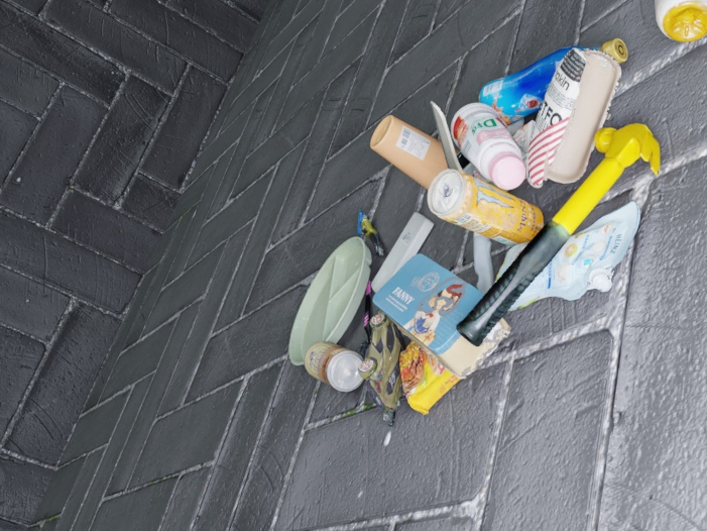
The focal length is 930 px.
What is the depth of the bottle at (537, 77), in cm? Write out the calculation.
Opposite edges: (491, 107), (626, 45)
Real span parallel to the image plane ≈ 19.1 cm
Span in pixels = √((626 − 491)² + (107 − 45)²) = 149 px
Depth = focal length × real span / span in pixels = 930 × 19.1 / 149 = 119.2 cm
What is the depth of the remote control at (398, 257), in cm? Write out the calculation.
Opposite edges: (425, 216), (377, 292)
Real span parallel to the image plane ≈ 13.4 cm
Span in pixels = √((425 − 377)² + (292 − 216)²) = 90 px
Depth = focal length × real span / span in pixels = 930 × 13.4 / 90 = 138.5 cm
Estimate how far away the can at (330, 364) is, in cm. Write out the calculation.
Opposite edges: (306, 352), (363, 381)
Real span parallel to the image plane ≈ 9.3 cm
Span in pixels = √((363 − 306)² + (381 − 352)²) = 64 px
Depth = focal length × real span / span in pixels = 930 × 9.3 / 64 = 135.1 cm
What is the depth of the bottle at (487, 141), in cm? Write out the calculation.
Opposite edges: (463, 106), (513, 189)
Real span parallel to the image plane ≈ 11.9 cm
Span in pixels = √((513 − 463)² + (189 − 106)²) = 97 px
Depth = focal length × real span / span in pixels = 930 × 11.9 / 97 = 114.1 cm
